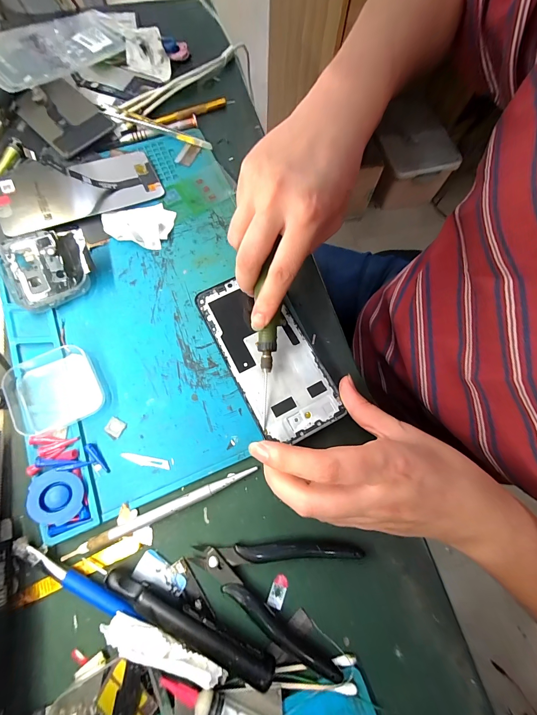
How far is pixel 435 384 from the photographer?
0.992 feet

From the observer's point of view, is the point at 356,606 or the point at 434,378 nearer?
the point at 356,606

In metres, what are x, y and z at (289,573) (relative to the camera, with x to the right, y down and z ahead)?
(0.016, 0.158, 0.217)

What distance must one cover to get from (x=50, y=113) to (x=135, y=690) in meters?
0.547

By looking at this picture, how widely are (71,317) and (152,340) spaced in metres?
0.079

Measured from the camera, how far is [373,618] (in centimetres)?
21.0

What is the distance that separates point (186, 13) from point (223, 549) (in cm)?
71.0

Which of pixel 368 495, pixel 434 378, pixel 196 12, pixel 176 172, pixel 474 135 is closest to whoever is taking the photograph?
pixel 368 495

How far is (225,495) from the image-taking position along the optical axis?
233 mm

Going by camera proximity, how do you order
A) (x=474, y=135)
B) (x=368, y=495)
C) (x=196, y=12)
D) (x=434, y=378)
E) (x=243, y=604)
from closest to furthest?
(x=368, y=495) → (x=243, y=604) → (x=434, y=378) → (x=196, y=12) → (x=474, y=135)

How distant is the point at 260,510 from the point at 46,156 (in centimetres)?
42.8

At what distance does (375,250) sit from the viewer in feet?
3.631

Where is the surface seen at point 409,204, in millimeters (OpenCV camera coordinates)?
(592, -645, 1248)

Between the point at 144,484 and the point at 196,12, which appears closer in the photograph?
the point at 144,484

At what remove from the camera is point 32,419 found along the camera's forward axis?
23.8 cm

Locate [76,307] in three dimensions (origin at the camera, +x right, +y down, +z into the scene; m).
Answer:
(-0.180, -0.047, 0.277)

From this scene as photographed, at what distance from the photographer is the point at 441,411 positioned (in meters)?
0.293

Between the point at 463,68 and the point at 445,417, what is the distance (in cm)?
35.0

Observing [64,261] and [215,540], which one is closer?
[215,540]

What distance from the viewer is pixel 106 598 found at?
0.199 meters

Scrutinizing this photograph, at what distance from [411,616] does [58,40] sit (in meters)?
0.697

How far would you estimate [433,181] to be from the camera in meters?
1.205

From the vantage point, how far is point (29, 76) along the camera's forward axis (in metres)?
0.336
